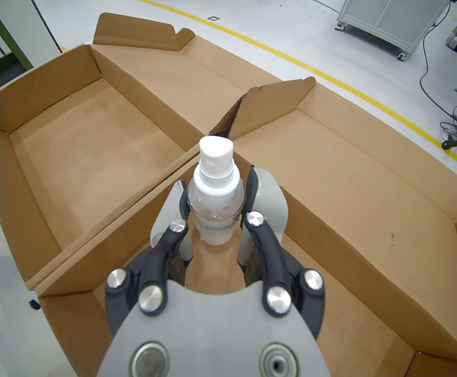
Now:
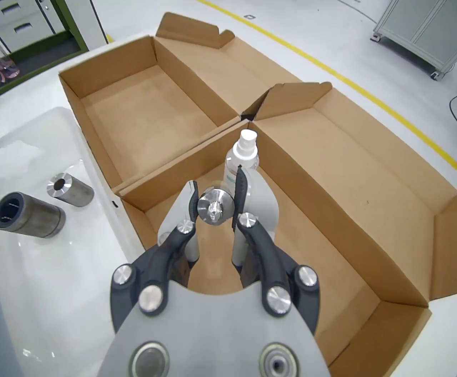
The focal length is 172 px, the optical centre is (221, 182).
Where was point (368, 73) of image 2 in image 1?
[338, 63]
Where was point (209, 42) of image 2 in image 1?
[164, 44]
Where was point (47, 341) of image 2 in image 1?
out of view
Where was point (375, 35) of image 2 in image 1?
[339, 24]
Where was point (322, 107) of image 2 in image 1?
[309, 108]
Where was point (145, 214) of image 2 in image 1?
[92, 293]
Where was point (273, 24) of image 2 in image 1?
[238, 23]
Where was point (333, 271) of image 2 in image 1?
[357, 327]
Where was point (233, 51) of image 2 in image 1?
[196, 53]
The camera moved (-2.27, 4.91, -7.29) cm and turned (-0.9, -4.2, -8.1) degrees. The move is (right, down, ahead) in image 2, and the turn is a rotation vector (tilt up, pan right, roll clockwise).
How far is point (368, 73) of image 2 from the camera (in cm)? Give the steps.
Same point in image 1: (338, 63)
Lens distortion: too large to triangulate
Depth by eye ≈ 154.9 cm
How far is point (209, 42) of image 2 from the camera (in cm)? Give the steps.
Same point in image 1: (164, 44)
Lens distortion: too large to triangulate
Depth by eye ≈ 45.3 cm
